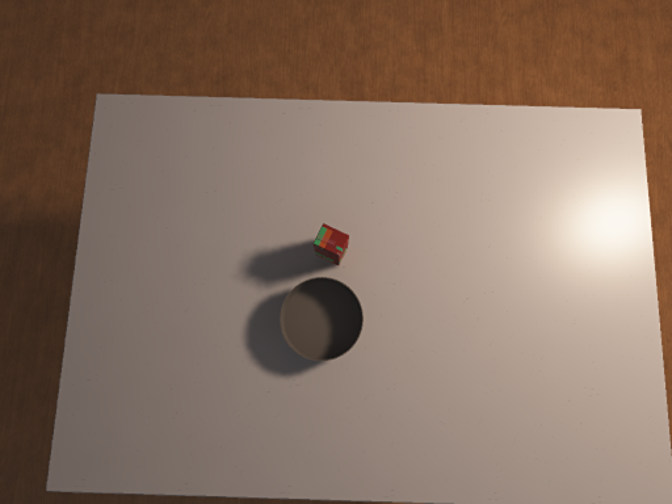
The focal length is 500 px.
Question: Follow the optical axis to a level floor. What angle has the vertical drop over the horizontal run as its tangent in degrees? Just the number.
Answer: 79

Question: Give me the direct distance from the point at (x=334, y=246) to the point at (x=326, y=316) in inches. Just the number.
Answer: 5.7

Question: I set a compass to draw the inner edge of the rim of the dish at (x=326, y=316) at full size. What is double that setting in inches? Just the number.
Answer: 5.2

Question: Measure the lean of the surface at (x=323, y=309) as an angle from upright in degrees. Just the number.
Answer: 90

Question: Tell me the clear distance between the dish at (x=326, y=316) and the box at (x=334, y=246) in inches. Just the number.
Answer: 1.2

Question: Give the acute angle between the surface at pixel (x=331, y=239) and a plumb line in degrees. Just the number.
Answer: 90

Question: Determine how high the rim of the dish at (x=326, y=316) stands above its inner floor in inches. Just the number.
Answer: 1.9

